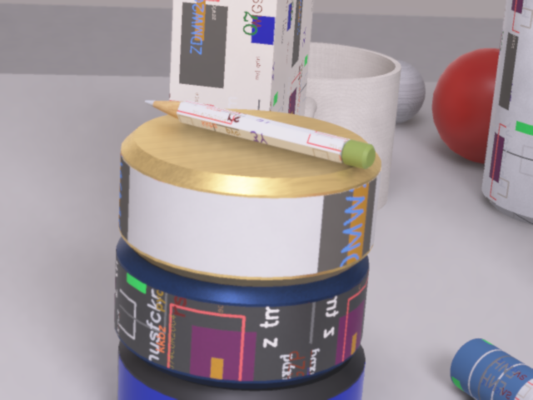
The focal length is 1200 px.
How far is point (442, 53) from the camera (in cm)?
451.5
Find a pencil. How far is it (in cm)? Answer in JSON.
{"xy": [270, 132], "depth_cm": 38.4}
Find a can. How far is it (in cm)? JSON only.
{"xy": [244, 204], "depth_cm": 35.4}
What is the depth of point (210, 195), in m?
0.355
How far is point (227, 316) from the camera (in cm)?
36.6
